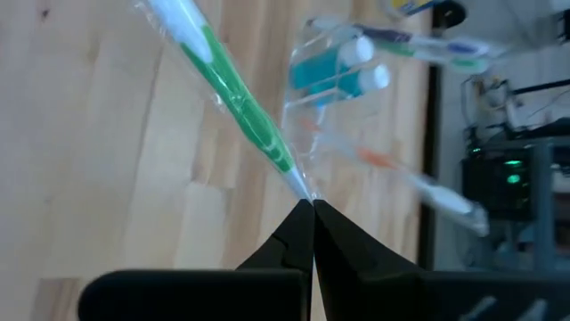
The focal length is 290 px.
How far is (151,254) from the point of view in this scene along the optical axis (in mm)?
233

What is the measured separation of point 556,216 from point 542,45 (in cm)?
392.7

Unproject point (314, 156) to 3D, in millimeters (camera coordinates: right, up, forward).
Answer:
(36, 6, 349)

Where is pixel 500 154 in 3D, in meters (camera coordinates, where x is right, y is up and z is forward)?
(2.001, 0.061, 2.663)

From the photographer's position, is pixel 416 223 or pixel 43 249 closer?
pixel 43 249

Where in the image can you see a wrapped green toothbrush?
(233, 102)

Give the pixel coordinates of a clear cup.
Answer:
(329, 94)

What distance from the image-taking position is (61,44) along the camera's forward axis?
0.202 meters

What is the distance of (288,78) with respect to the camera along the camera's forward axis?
0.328 meters

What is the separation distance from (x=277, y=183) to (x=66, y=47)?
21.1 centimetres

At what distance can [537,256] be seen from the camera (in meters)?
2.174

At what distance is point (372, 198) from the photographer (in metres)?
0.415

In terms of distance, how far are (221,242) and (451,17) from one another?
0.608 m

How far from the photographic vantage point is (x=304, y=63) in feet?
1.033

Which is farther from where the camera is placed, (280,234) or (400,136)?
(400,136)

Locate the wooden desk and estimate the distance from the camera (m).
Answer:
(89, 160), 0.210 m

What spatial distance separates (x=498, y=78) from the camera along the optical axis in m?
3.351

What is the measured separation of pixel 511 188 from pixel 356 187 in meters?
2.739

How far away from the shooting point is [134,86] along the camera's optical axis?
23.0 cm

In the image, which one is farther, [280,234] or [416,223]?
[416,223]
